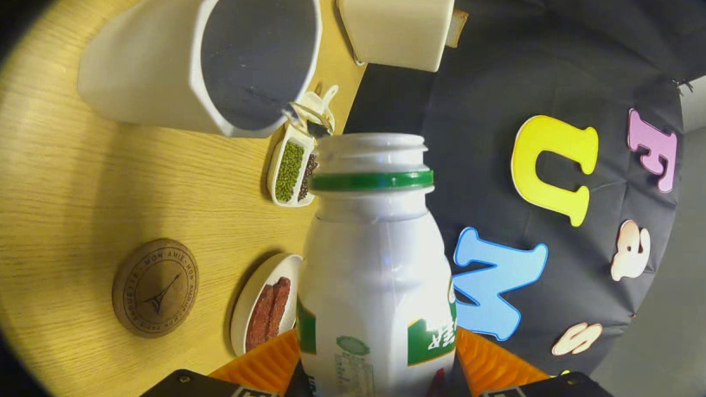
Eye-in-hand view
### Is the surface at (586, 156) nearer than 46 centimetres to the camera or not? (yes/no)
No.

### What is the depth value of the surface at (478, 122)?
~70.0 centimetres.

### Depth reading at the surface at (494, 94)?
~69.3 centimetres.

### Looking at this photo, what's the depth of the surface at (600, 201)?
~65.8 centimetres.

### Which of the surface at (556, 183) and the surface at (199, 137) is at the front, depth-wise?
The surface at (199, 137).

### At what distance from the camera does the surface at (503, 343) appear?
~69.9 centimetres.

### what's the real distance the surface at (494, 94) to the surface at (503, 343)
~88.7 centimetres.

